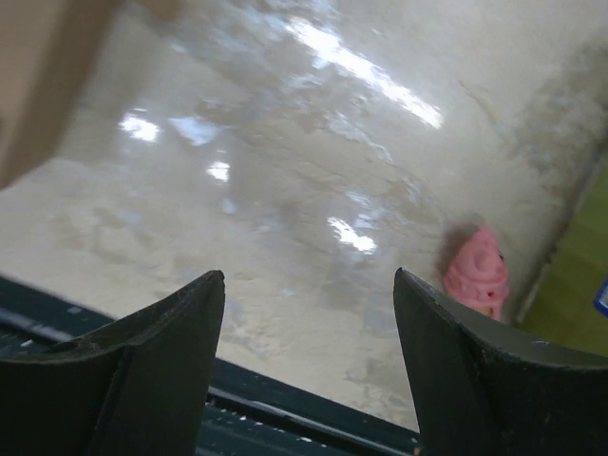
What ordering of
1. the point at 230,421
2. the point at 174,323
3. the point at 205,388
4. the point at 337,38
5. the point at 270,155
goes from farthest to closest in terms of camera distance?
the point at 230,421
the point at 270,155
the point at 337,38
the point at 205,388
the point at 174,323

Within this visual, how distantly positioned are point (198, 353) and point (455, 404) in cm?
7.3

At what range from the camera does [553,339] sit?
0.704 ft

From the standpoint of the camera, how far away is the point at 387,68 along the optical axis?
0.20 m

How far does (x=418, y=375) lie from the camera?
114 mm

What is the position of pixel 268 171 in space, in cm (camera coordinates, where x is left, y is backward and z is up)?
(2.5, -22.0, 3.7)

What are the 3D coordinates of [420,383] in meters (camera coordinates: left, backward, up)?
(-0.033, -0.112, -0.045)

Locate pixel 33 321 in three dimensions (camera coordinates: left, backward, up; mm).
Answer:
(184, -245, -58)

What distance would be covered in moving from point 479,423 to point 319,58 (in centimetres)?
18.4

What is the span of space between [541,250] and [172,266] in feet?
0.81

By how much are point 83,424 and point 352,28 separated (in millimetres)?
202

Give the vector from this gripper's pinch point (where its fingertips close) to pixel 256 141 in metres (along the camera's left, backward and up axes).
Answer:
(0.030, -0.063, 0.071)

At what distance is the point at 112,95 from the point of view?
198 millimetres

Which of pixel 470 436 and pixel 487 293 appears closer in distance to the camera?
pixel 470 436

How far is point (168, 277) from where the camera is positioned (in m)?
0.24

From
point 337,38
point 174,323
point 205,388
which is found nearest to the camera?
point 174,323

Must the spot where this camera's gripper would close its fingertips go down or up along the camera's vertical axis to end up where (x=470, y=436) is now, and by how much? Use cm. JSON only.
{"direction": "down", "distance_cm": 2.5}

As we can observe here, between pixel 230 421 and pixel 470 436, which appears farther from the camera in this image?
pixel 230 421

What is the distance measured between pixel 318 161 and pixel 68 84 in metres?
0.13

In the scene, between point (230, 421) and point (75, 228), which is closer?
point (75, 228)

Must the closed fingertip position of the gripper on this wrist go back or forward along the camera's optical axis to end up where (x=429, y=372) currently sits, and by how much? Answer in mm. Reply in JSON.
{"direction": "back", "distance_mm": 46}

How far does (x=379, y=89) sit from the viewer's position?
0.21 metres

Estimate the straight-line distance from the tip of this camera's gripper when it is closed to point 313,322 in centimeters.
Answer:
12.1

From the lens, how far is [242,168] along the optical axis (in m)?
0.22

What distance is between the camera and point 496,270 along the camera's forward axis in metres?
0.22

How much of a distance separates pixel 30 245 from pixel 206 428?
180mm

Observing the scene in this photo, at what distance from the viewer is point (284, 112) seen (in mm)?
208
